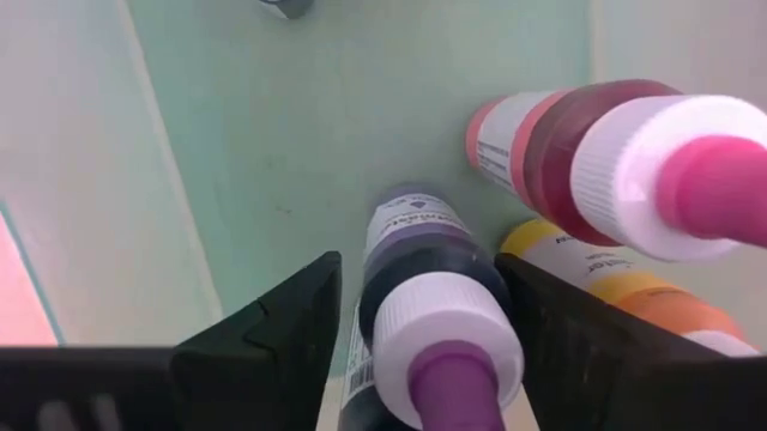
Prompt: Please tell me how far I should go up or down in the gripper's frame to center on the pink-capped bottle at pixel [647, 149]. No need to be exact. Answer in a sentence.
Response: The end-effector-frame vertical offset from the gripper line to the pink-capped bottle at pixel [647, 149] comes out to 45mm up.

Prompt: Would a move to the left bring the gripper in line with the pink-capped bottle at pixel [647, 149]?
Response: No.

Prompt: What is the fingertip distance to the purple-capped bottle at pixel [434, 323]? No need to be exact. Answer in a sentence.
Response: From the end effector fingertips to the purple-capped bottle at pixel [434, 323] it is 42mm.

